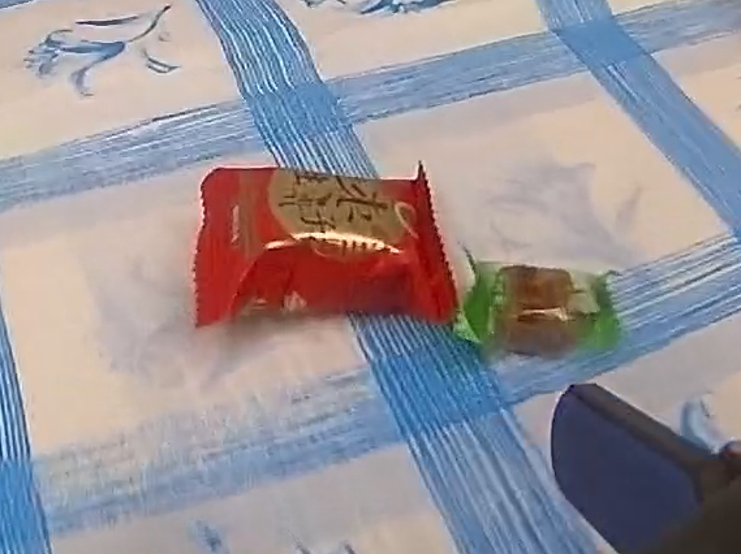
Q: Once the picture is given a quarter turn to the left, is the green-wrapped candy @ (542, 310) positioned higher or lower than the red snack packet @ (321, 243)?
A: Higher
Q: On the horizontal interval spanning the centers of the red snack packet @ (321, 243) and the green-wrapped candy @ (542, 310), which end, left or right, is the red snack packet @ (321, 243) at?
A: Left
